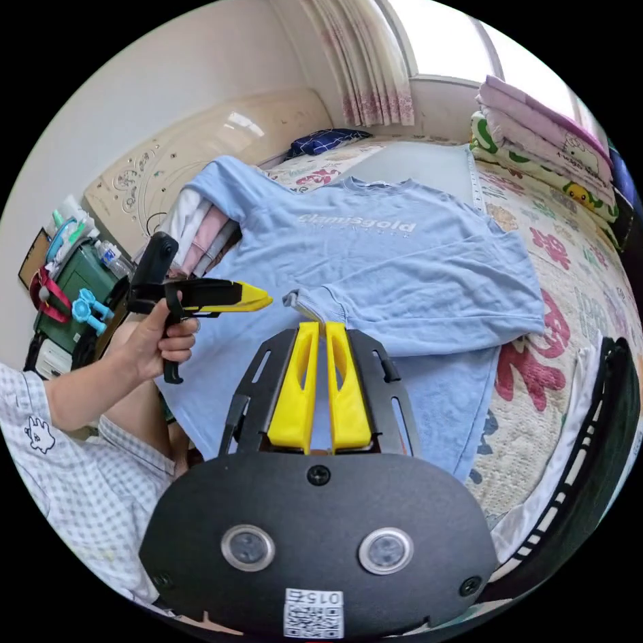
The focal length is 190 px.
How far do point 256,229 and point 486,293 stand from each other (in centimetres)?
54.4

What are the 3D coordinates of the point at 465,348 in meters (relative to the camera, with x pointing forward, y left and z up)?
(0.210, -0.189, -0.033)

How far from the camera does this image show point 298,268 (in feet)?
1.169

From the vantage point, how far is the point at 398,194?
16.88 inches

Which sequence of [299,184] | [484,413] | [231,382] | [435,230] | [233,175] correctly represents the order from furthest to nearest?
[299,184]
[233,175]
[435,230]
[231,382]
[484,413]

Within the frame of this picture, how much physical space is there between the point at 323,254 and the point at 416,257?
0.560ft

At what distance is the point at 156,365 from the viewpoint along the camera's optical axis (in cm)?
18.8

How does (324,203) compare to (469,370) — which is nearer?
(469,370)

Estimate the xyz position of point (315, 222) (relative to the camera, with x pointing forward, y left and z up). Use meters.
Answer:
(0.433, 0.015, 0.239)

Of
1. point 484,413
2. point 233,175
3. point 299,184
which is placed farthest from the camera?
point 299,184

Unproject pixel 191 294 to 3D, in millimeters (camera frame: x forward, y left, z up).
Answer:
(179, 140, 30)

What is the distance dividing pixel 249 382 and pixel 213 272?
0.487m

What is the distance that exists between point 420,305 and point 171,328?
1.075 feet

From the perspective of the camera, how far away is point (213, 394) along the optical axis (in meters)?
0.259

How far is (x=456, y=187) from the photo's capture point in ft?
1.436

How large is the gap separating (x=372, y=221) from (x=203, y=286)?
36.1 centimetres

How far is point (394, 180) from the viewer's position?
1.703ft

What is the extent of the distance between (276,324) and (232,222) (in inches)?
17.29

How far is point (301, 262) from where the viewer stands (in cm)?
36.3

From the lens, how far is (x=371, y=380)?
7.9 centimetres

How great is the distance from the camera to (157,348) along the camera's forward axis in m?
0.186

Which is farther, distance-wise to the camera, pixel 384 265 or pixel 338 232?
pixel 338 232

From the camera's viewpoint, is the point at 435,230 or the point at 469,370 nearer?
the point at 469,370
